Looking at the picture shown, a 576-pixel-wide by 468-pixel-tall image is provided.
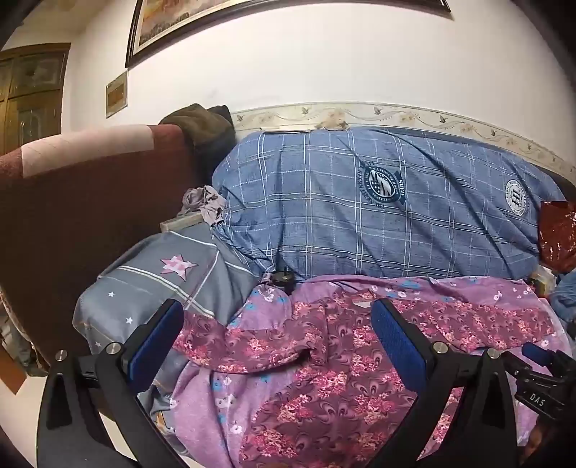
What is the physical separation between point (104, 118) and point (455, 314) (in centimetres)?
217.3

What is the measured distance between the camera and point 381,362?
33.3cm

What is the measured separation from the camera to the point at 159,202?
648 millimetres

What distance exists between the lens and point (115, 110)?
1068 mm

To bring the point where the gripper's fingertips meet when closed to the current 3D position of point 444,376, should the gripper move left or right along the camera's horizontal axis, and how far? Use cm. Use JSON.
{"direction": "right", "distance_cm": 5.5}

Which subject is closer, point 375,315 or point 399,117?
point 375,315

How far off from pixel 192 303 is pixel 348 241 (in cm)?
43.2

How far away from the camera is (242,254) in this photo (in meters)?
0.66

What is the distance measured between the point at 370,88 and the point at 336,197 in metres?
0.53

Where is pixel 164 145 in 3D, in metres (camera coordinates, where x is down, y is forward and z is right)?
(-0.297, 0.620, -0.368)

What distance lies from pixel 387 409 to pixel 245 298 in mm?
420

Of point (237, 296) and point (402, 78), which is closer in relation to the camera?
point (237, 296)

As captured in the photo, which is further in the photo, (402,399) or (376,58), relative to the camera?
(376,58)

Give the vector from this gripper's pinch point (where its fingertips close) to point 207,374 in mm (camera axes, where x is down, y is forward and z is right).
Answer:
(202, 186, -119)

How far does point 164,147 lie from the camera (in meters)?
0.62

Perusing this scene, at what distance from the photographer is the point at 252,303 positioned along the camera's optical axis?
1.706ft

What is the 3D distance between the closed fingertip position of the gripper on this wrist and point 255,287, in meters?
0.48

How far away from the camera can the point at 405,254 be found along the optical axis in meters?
0.55

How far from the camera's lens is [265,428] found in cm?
23.8

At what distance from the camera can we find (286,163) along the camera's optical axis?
2.134 feet

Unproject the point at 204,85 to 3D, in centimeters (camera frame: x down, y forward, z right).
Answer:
(-74.2, 86.7, -35.8)

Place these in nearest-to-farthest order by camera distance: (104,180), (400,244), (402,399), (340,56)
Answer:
(402,399), (104,180), (400,244), (340,56)

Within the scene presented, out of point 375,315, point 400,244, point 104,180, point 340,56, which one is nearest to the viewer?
point 375,315

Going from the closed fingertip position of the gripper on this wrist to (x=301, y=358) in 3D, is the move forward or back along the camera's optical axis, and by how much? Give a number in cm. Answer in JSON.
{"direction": "forward", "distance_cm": 22.7}

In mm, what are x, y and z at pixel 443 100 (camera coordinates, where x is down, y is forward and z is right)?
(-567, 601, 693)

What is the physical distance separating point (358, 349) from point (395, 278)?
0.28 metres

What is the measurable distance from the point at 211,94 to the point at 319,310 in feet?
3.37
